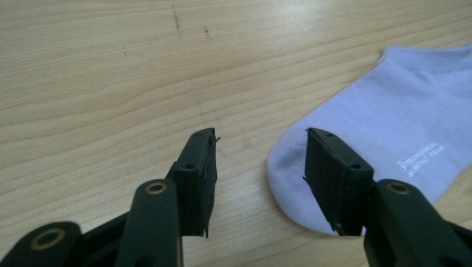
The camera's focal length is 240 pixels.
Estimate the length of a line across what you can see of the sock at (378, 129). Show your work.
Actual size ≈ 8.2 cm
Endpoints: (345, 89), (435, 199)
Size in pixels = √((435 - 345)² + (199 - 89)²) = 142 px
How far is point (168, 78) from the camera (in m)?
0.169
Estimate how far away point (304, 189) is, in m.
0.124
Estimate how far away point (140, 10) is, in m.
0.198
